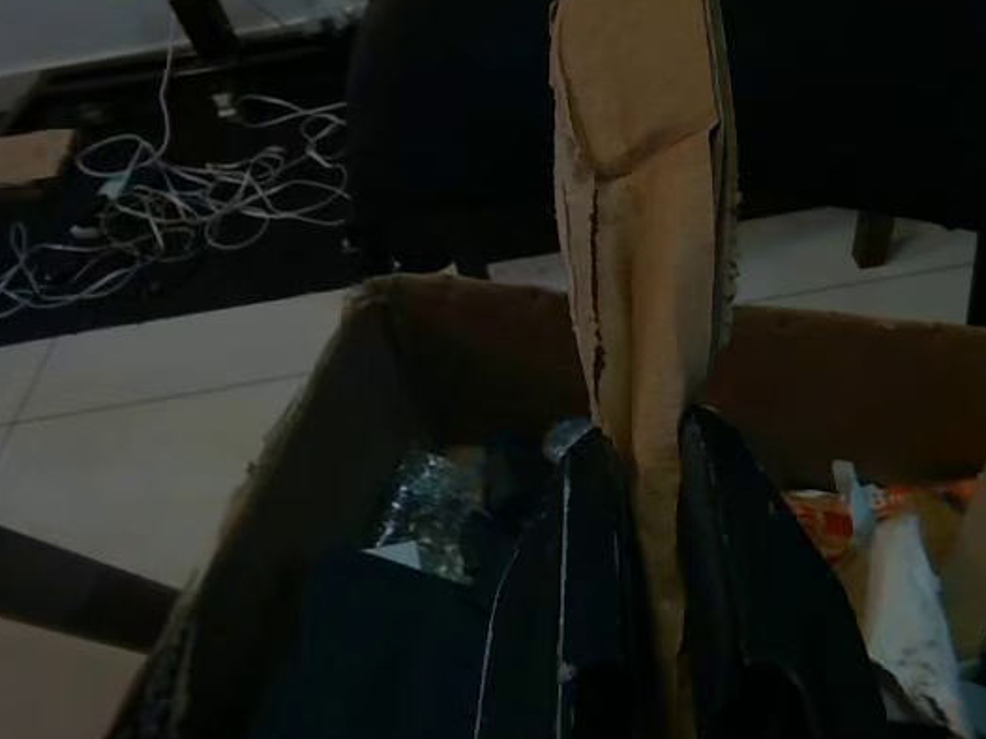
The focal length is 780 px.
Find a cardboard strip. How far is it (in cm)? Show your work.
Position in the image: (645, 115)
Endpoints: (579, 351), (725, 344)
Size in the image = sqrt((725 - 579)^2 + (351 - 344)^2) = 146 px
Physical size ≈ 2.3 cm
Distance = focal length * physical size / size in the image = 780 * 2.3 / 146 = 12.3 cm
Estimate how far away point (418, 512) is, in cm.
49.4
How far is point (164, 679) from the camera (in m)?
0.34
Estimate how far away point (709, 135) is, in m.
0.12
